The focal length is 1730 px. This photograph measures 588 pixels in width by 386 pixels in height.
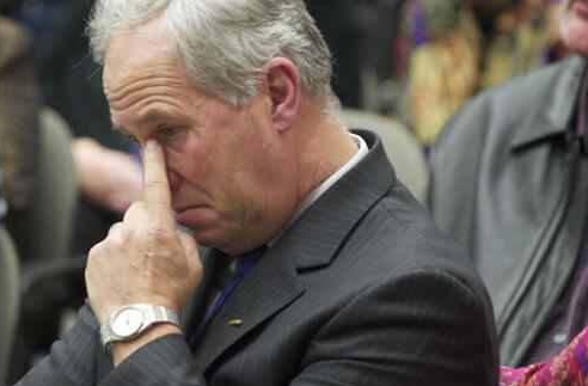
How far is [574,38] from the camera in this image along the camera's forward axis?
9.11 feet

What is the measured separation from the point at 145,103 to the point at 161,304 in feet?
0.76

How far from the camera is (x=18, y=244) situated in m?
3.81

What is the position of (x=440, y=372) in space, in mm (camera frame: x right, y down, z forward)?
(158, 193, 1875)

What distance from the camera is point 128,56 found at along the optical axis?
201cm

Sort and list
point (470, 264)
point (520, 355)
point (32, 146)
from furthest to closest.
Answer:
point (32, 146) > point (520, 355) > point (470, 264)

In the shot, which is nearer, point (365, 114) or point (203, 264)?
point (203, 264)

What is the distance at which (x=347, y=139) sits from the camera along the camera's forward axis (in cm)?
211

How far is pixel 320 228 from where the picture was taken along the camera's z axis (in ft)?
6.60

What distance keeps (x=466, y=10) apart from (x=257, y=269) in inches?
90.6

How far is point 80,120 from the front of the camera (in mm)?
4429

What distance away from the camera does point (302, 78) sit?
2031 mm

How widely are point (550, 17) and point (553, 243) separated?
4.98ft

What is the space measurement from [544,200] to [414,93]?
1.45 metres

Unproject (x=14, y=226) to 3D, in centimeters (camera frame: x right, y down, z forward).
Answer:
(-61, 7, 378)

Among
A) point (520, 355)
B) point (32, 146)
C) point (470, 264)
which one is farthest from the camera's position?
point (32, 146)

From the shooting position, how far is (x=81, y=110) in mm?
4452

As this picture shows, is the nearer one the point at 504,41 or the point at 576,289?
the point at 576,289

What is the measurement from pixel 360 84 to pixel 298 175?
2359mm

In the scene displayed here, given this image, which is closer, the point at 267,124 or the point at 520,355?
the point at 267,124

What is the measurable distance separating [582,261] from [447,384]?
2.95 ft

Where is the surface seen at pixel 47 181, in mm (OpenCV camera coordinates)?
(-546, -26, 3817)

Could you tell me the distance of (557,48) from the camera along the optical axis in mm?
4055
